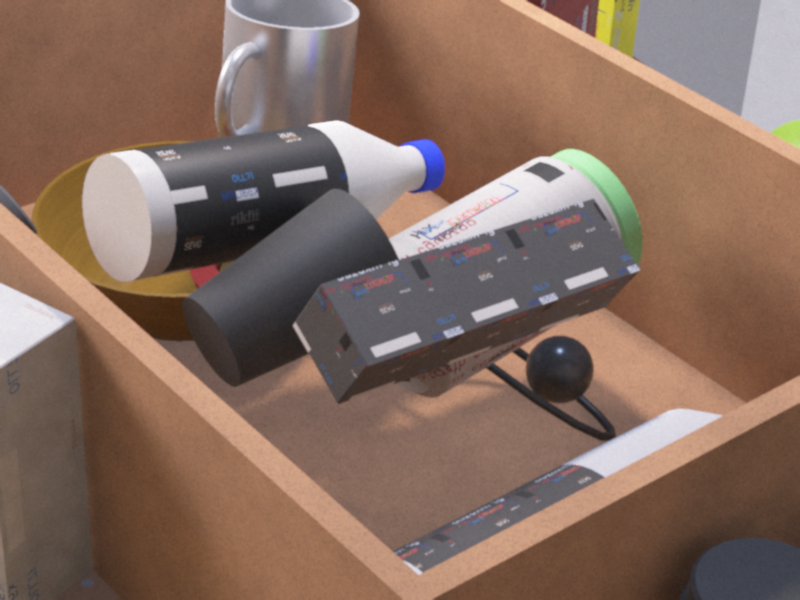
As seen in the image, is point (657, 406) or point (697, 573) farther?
point (657, 406)

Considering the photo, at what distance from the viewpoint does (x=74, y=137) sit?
4.029ft

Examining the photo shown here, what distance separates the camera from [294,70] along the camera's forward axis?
3.658 feet

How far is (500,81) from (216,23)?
220 millimetres

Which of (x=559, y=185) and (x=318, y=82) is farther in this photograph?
(x=318, y=82)

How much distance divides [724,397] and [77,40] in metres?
0.480

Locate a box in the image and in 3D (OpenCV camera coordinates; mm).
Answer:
(462, 299), at (30, 0, 881)

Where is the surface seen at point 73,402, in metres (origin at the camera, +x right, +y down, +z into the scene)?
(-0.158, 0.050, 0.875)

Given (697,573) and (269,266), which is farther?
(269,266)

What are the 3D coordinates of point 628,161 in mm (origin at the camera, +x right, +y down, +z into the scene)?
(138, -84, 1094)

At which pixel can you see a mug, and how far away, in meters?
[285, 64], 1.113 meters

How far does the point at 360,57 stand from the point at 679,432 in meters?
0.472

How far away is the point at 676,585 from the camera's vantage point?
2.673 ft

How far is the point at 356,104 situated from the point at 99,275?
0.261 meters

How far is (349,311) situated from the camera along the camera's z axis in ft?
2.788

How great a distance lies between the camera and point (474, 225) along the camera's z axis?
975 mm

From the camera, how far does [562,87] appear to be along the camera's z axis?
1120mm

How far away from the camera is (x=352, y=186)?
988mm

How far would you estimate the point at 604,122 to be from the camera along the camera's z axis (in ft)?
3.609
